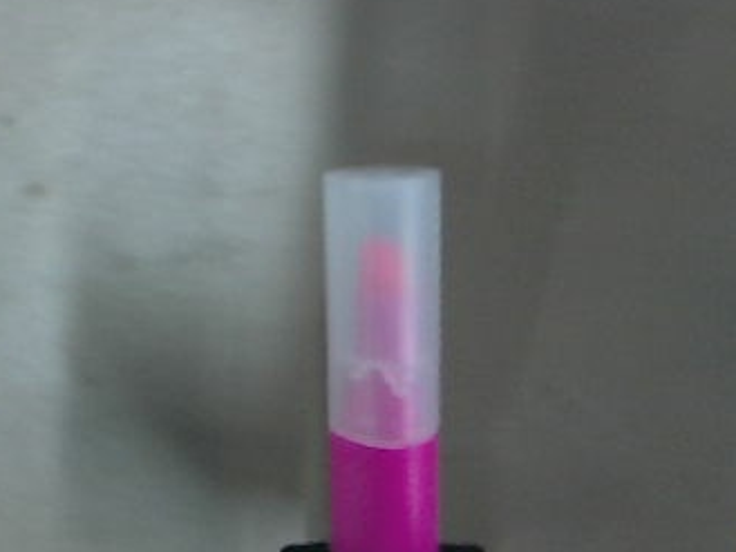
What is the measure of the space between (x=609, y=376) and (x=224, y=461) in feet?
0.210

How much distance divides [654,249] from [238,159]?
66 mm

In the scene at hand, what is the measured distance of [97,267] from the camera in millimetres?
162

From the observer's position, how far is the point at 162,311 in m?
0.164

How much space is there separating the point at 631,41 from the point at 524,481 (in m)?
0.072

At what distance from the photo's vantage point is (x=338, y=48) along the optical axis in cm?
15.6

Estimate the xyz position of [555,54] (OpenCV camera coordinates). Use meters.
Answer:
(0.028, -0.033, 0.157)

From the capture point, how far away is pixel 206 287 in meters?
0.164

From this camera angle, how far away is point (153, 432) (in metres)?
0.170

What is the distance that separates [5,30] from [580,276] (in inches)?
3.79

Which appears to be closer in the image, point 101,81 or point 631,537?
point 101,81

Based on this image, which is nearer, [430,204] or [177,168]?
[430,204]

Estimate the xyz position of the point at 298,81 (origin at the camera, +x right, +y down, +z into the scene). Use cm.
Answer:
(-1.1, -3.0, 15.7)

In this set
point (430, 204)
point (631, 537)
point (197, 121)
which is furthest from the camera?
point (631, 537)

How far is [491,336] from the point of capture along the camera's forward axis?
16.7 centimetres

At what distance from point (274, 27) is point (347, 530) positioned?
74mm

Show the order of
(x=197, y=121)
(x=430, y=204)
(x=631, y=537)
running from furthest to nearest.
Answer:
1. (x=631, y=537)
2. (x=197, y=121)
3. (x=430, y=204)

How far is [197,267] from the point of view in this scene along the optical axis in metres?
0.163

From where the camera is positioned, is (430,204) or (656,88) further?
(656,88)

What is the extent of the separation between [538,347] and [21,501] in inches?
3.50

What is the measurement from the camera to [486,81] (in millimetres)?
157

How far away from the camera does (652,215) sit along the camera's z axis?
0.164 meters

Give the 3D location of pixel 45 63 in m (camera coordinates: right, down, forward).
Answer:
(-0.049, -0.032, 0.154)
